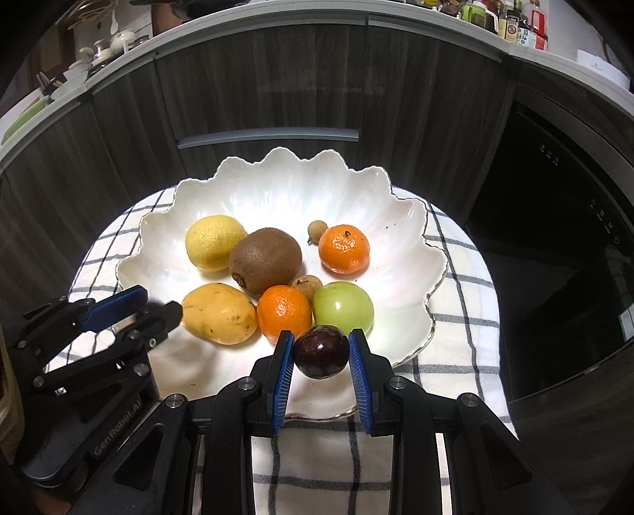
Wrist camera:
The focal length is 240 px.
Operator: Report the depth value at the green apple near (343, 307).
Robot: It's roughly 169 mm from the lens.
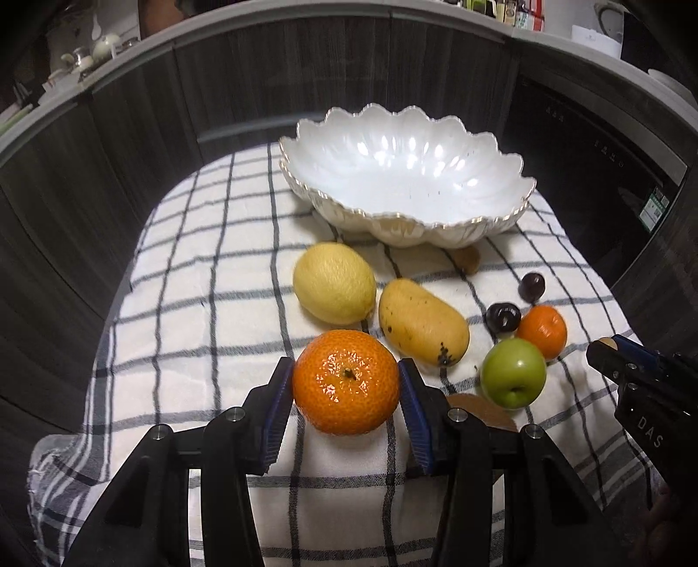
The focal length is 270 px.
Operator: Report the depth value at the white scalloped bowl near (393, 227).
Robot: It's roughly 187 mm from the lens.
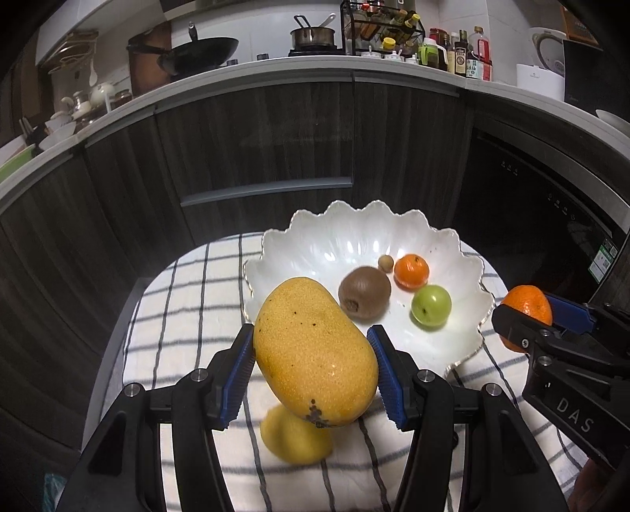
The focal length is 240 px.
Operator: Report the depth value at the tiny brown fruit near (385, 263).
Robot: It's roughly 325 mm from the lens.
